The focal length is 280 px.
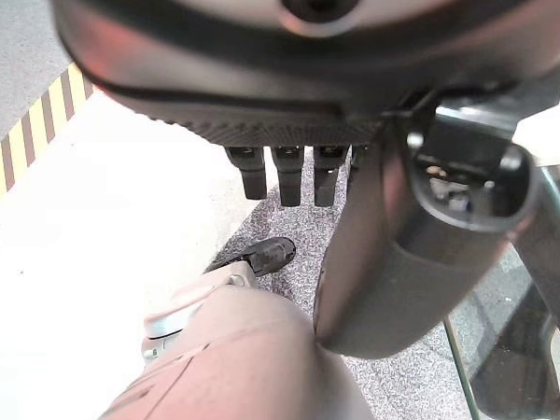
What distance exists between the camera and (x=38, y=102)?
631 mm

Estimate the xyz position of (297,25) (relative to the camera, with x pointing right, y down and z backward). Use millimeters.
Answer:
(3, -29, -45)

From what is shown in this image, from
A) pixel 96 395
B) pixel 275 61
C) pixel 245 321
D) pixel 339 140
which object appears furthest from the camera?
pixel 96 395

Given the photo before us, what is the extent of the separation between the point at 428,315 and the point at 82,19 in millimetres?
87

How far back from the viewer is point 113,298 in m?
0.573

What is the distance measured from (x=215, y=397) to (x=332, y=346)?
4.4 centimetres

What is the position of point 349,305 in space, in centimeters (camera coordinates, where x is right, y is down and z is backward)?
(1.9, 2.5, -7.2)

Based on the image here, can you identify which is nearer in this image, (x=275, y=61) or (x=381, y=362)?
(x=275, y=61)

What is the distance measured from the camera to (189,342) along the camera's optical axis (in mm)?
139

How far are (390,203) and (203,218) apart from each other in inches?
22.99

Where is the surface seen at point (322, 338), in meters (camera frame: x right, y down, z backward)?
(0.015, 0.045, -0.095)

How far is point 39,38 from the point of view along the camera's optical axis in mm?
657

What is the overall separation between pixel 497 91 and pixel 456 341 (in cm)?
71.4

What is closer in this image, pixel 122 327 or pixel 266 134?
pixel 266 134

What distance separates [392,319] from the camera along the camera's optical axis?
67mm

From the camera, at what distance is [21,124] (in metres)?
0.621

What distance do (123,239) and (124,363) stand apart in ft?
0.788

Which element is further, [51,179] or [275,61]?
[51,179]

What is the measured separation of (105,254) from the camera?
23.16 inches

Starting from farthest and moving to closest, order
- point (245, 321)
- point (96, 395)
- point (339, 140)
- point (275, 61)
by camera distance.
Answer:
1. point (96, 395)
2. point (245, 321)
3. point (339, 140)
4. point (275, 61)

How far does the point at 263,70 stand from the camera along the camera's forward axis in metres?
0.051

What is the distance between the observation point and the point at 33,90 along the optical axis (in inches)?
25.03

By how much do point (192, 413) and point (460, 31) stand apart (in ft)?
0.387
